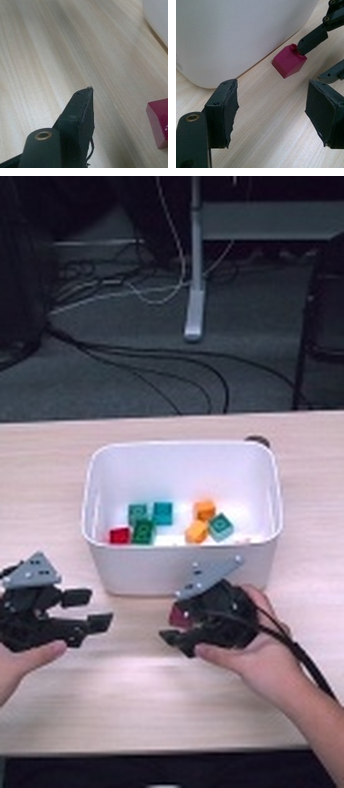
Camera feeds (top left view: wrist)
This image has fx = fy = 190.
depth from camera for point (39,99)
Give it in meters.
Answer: 0.165 meters from the camera.
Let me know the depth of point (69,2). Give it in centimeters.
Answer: Roughly 22.1 centimeters from the viewpoint.
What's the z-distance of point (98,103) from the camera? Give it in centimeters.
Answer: Its depth is about 15.3 centimeters.
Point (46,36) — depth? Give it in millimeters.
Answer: Somewhere near 201 millimeters.
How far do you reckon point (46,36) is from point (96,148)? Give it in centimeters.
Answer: That's roughly 12.3 centimeters.
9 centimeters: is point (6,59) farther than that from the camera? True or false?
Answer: true
